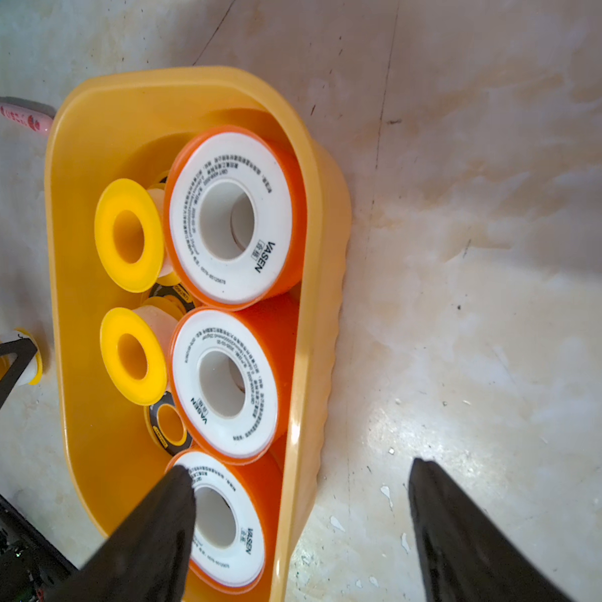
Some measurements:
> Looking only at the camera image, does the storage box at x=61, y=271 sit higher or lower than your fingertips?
Higher.
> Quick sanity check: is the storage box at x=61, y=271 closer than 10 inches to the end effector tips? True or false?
True.
